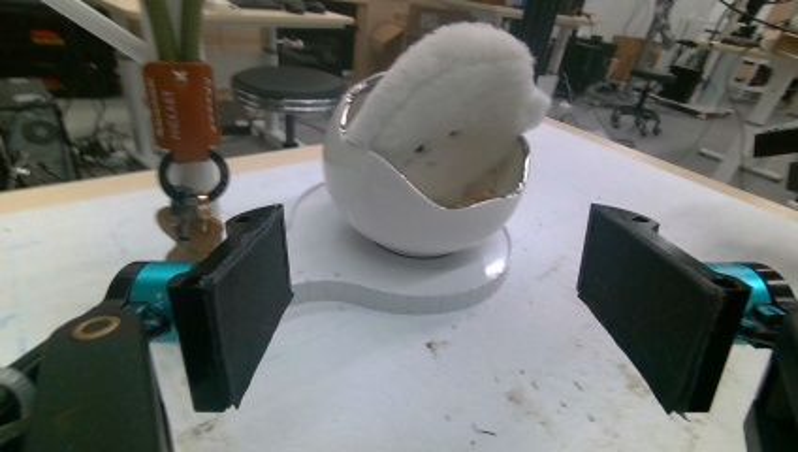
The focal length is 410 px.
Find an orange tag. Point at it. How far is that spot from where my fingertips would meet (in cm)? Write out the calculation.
Where the fingertips would meet: at (434, 253), depth ~ 11.4 cm
Orange tag: at (177, 81), depth ~ 16.0 cm
Ahead = object depth - fingertip depth = 16.0 - 11.4 = 4.6 cm
Right of the fingertips ~ -9.7 cm
Down from the fingertips ~ -6.4 cm
Distance = sqrt(ahead**2 + right**2 + down**2) = sqrt(4.6**2 + (-9.7)**2 + (-6.4)**2) = 12.5 cm
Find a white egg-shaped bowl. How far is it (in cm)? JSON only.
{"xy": [422, 230], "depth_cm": 23.9}
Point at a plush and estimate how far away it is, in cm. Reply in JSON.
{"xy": [452, 104], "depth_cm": 22.1}
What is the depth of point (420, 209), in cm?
22.7
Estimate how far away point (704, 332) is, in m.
0.068
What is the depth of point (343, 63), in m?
2.661
